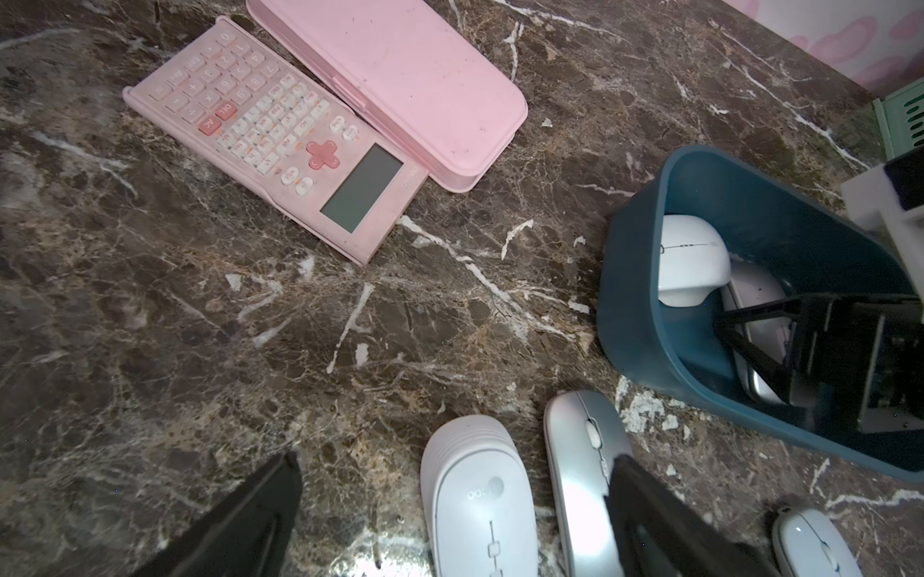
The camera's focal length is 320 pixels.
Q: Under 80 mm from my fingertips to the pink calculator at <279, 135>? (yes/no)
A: No.
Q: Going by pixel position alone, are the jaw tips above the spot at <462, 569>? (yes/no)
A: Yes.
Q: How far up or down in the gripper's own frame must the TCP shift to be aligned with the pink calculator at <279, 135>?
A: 77 mm up.
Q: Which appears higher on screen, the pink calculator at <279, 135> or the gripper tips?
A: The pink calculator at <279, 135>.
